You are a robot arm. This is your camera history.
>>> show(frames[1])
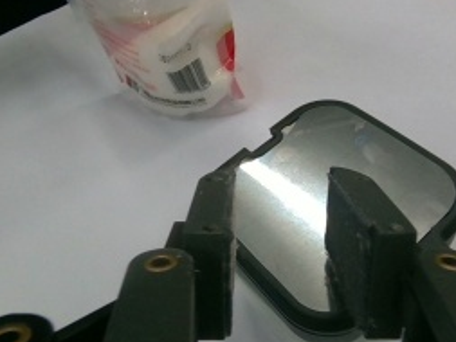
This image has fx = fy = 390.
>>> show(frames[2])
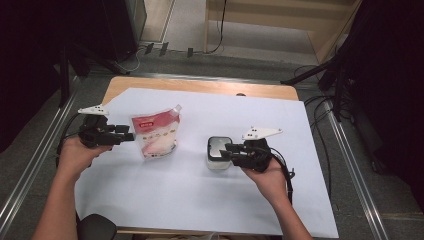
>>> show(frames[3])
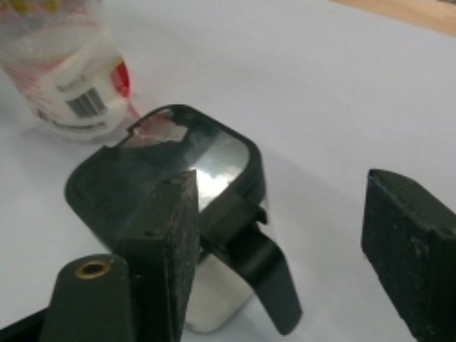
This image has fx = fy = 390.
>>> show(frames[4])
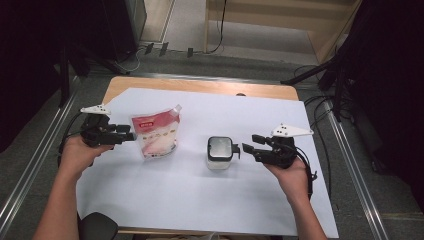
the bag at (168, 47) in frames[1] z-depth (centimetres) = 24.0
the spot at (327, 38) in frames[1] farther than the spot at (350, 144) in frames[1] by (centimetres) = 17.2
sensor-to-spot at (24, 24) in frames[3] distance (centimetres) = 26.9
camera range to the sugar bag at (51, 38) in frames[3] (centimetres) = 27.4
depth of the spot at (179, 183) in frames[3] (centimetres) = 10.1
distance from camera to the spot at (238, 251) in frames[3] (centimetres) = 15.1
